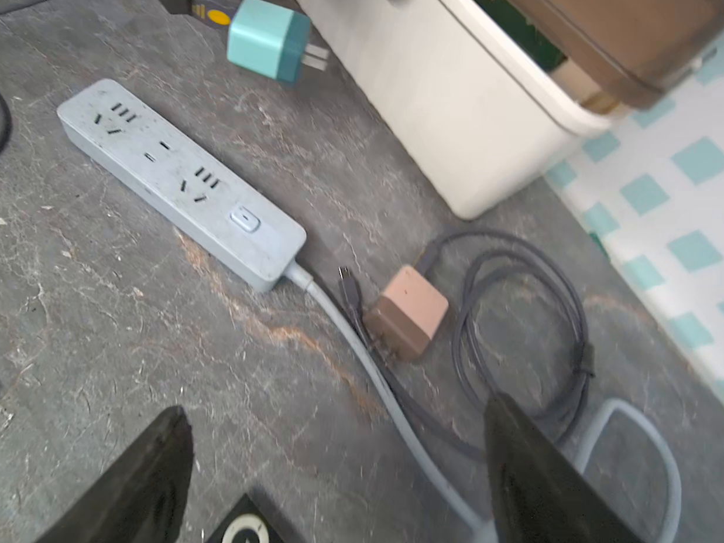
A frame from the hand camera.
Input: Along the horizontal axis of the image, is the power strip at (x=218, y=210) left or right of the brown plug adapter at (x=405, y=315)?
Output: left
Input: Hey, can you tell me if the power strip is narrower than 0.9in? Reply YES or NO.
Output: NO
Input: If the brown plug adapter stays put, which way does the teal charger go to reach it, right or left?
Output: right
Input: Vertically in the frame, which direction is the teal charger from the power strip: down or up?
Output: up
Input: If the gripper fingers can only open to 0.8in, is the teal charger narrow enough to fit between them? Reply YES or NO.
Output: NO
